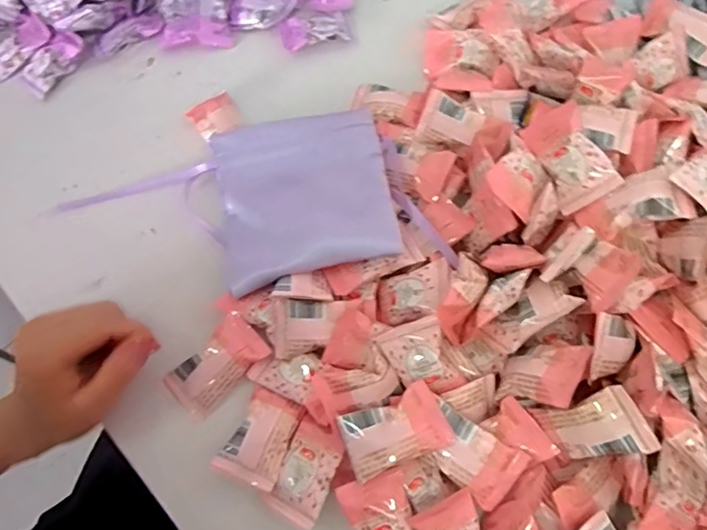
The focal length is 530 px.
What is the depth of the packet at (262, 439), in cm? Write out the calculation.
Edge pixels: (282, 397), (240, 481)
Real size ≈ 6.2 cm
Apparent size = √((282 - 240)² + (481 - 397)²) = 94 px
Depth = focal length × real size / apparent size = 530 × 6.2 / 94 = 35.0 cm
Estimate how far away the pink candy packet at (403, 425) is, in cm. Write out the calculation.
Edge pixels: (346, 451), (441, 410)
Real size ≈ 6.3 cm
Apparent size = √((441 - 346)² + (451 - 410)²) = 103 px
Depth = focal length × real size / apparent size = 530 × 6.3 / 103 = 32.4 cm
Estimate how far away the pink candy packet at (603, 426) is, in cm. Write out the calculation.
Edge pixels: (530, 410), (660, 448)
Real size ≈ 7.8 cm
Apparent size = √((660 - 530)² + (448 - 410)²) = 135 px
Depth = focal length × real size / apparent size = 530 × 7.8 / 135 = 30.6 cm
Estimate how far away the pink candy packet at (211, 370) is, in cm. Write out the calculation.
Edge pixels: (178, 402), (253, 327)
Real size ≈ 7.3 cm
Apparent size = √((253 - 178)² + (402 - 327)²) = 106 px
Depth = focal length × real size / apparent size = 530 × 7.3 / 106 = 36.5 cm
